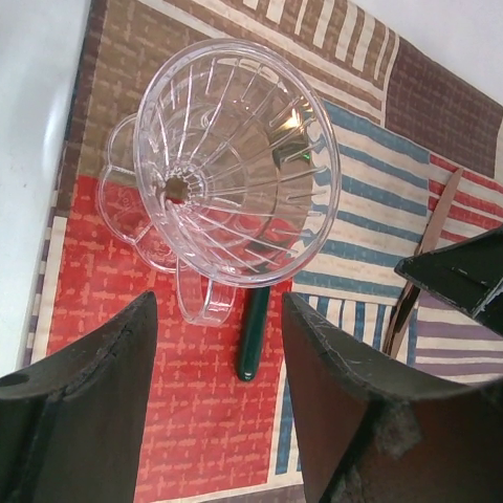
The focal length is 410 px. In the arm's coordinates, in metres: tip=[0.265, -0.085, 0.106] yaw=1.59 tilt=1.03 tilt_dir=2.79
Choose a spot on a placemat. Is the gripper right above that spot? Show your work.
Placemat: at (411, 123)
Where the gripper would land: (133, 292)
Offset right in the picture ≈ 0.257 m
Offset up in the picture ≈ 0.144 m
Picture right, in the arm's axes = (cos(yaw), sin(yaw)) = (cos(1.59), sin(1.59)) = (-0.019, 1.000)
Picture up, in the arm's axes = (-sin(yaw), cos(yaw)) = (-1.000, -0.019)
Move = offset right × picture right + offset up × picture up = 0.257 × (-0.019, 1.000) + 0.144 × (-1.000, -0.019) = (-0.149, 0.254) m
New position = tip + move = (0.265, -0.085) + (-0.149, 0.254) = (0.116, 0.169) m
Distance to move = √((-0.149)² + 0.254²) = 0.294 m
Lined up (within 0.02 m)? 0.294 ≥ 0.02, so no
